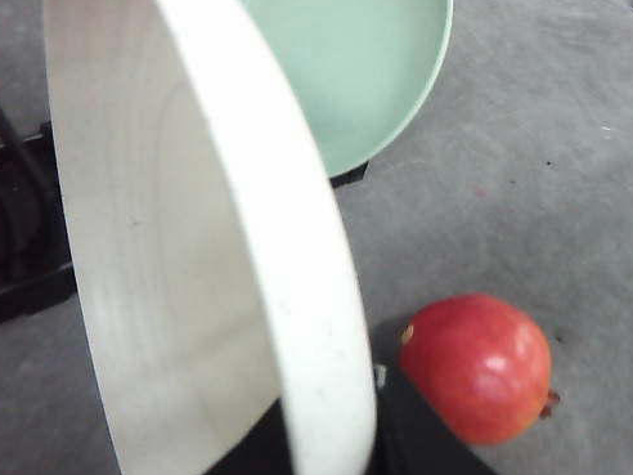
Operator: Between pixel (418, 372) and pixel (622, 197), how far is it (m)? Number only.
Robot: 0.317
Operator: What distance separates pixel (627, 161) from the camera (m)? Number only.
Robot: 0.541
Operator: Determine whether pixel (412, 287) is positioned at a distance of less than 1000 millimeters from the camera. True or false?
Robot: True
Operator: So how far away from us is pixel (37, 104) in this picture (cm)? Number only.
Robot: 42.6
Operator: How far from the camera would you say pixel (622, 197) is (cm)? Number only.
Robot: 50.3
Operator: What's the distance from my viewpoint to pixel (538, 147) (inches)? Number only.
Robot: 20.6
